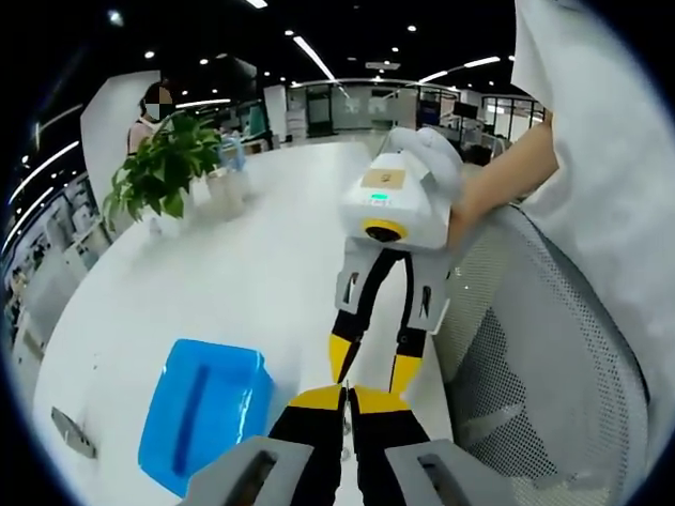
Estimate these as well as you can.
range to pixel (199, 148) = 45.2 centimetres
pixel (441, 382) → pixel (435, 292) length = 12.0 centimetres
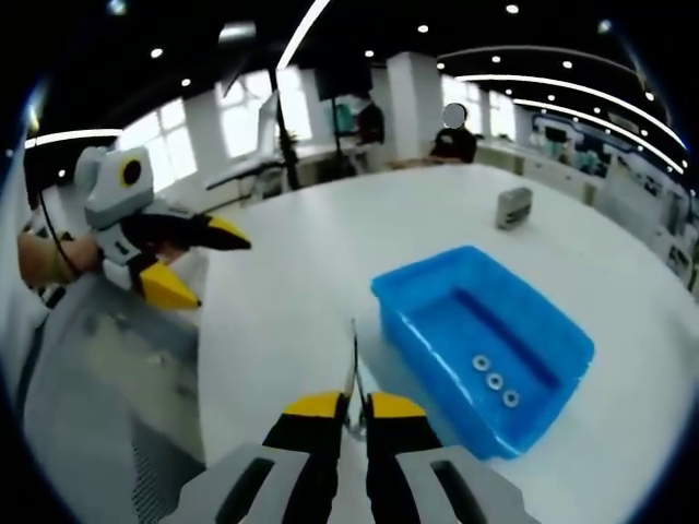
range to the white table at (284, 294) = 27.3 centimetres
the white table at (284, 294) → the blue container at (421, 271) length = 16.3 centimetres
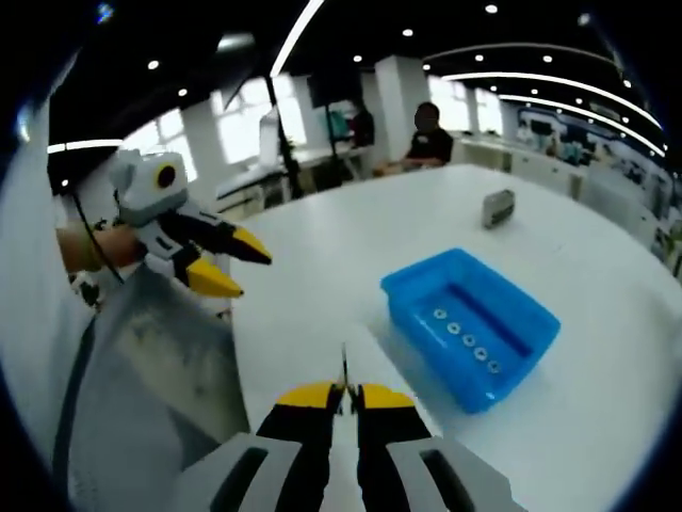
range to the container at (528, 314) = 17.3 centimetres
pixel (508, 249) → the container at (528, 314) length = 21.1 centimetres
